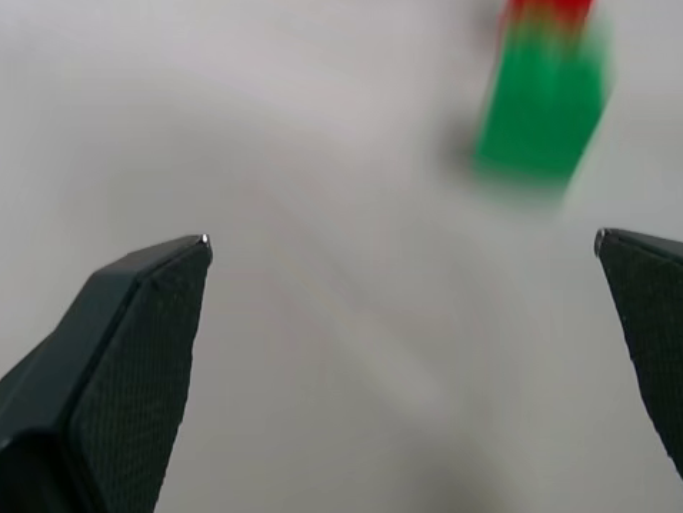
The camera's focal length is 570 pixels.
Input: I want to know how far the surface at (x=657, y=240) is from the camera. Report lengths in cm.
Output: 8.9 centimeters, roughly.
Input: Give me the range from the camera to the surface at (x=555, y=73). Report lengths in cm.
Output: I'd estimate 19.1 centimeters.
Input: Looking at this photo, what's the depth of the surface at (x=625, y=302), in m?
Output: Roughly 0.092 meters from the viewpoint.
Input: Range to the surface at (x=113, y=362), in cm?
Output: Approximately 6.5 centimeters.
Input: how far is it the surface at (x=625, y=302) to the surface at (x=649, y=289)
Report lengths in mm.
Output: The distance is about 8 millimeters.
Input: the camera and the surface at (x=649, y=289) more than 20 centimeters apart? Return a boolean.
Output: false
